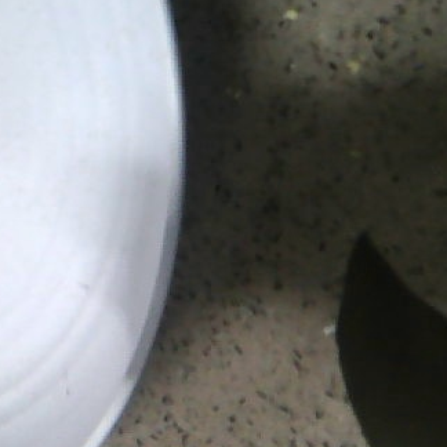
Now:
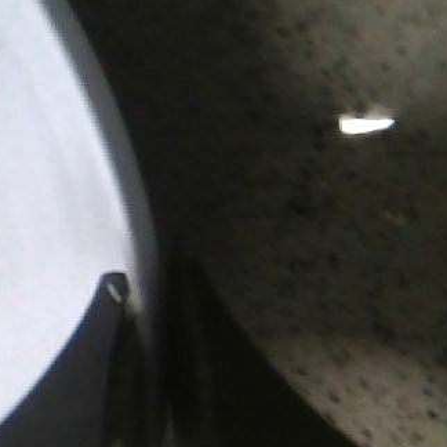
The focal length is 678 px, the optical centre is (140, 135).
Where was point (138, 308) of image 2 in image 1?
on the gripper
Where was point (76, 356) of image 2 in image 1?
on the gripper
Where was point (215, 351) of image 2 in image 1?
on the gripper
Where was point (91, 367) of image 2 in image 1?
on the gripper
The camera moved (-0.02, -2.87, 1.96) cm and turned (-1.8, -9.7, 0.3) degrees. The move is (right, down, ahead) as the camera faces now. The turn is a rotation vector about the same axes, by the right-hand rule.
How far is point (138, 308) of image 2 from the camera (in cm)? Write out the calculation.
In image 1: it moves with the camera, so can't triangulate
Depth by eye ~ 9.7 cm
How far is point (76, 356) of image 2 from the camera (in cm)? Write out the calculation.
In image 1: it moves with the camera, so can't triangulate
Depth by eye ~ 8.5 cm
